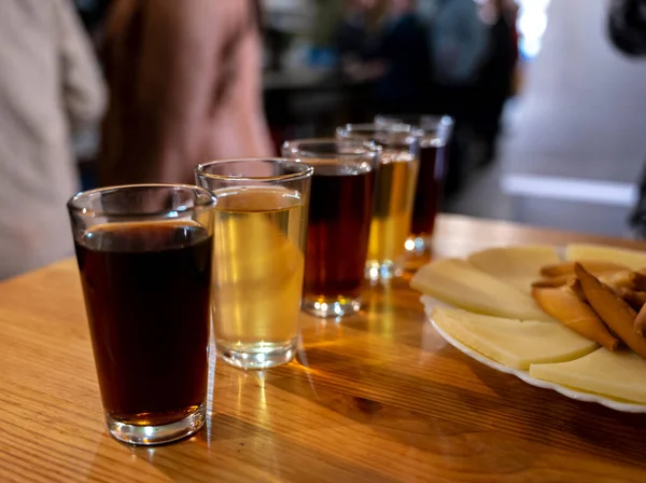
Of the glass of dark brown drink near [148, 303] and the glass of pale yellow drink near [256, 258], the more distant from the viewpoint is the glass of pale yellow drink.
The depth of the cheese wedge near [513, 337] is 46.5 centimetres.
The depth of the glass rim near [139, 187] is 43.5 centimetres.
